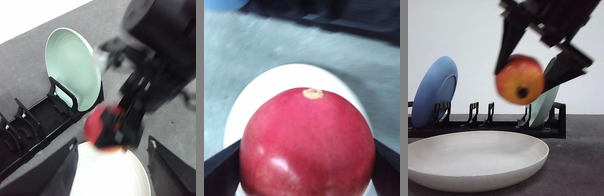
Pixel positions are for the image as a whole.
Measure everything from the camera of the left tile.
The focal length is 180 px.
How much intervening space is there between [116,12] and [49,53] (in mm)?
459

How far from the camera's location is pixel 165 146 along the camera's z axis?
42.3 cm

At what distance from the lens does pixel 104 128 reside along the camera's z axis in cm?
25.3

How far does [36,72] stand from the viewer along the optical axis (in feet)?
2.03

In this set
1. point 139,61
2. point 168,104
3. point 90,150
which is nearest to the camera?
point 139,61

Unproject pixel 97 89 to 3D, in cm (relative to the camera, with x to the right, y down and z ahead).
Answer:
(0.0, -1.9, 40.6)

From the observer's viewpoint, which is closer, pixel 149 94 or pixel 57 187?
pixel 57 187

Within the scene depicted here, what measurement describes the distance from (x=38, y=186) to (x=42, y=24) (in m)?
0.83

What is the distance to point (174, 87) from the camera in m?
0.24

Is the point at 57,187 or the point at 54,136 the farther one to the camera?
the point at 54,136

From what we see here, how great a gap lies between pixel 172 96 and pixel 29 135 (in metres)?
0.35

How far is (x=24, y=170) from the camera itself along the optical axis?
42.3cm

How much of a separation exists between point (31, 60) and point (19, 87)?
125mm

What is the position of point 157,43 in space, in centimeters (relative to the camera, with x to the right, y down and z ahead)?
(6.7, -6.2, 20.4)

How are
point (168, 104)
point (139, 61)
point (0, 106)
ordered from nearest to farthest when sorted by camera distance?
1. point (139, 61)
2. point (168, 104)
3. point (0, 106)

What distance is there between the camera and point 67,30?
414mm

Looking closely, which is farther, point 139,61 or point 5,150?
point 5,150

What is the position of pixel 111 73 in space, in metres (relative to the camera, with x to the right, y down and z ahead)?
(0.042, -0.077, 0.586)

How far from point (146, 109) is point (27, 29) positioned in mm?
691

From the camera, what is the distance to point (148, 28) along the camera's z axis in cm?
19.3

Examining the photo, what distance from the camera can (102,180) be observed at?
389mm

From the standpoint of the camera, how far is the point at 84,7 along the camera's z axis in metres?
0.87
